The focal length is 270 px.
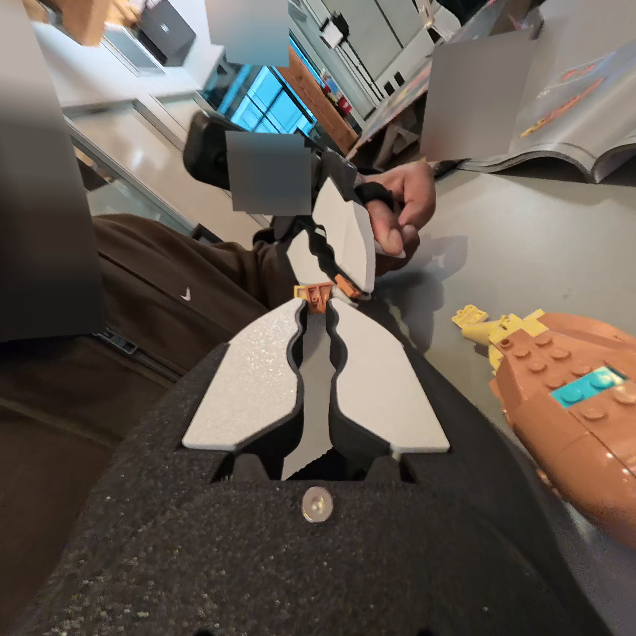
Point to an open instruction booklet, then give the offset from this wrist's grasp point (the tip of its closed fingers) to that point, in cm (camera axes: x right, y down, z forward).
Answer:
(567, 148), offset (16.4, -10.3, 3.1)

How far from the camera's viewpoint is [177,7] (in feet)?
10.13

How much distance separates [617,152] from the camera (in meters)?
0.16

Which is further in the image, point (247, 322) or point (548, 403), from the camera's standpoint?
point (247, 322)

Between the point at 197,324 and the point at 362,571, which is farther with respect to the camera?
the point at 197,324

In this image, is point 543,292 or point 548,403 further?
point 543,292

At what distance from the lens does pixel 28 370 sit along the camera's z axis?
0.21m

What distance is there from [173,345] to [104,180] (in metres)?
2.78

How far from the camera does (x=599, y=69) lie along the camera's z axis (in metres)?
0.22

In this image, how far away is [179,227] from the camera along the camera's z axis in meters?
2.42

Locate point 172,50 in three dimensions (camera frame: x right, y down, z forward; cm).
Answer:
(-170.7, -314.1, 312.9)

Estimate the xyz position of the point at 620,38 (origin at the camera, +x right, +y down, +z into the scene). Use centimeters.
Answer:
(28.0, -25.8, 24.7)

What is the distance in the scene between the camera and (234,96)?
166.59 inches

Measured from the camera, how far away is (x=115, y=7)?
2.81m

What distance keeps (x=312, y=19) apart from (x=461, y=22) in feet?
11.35

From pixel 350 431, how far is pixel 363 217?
124mm

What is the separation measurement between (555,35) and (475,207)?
335 mm

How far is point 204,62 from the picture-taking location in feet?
11.31
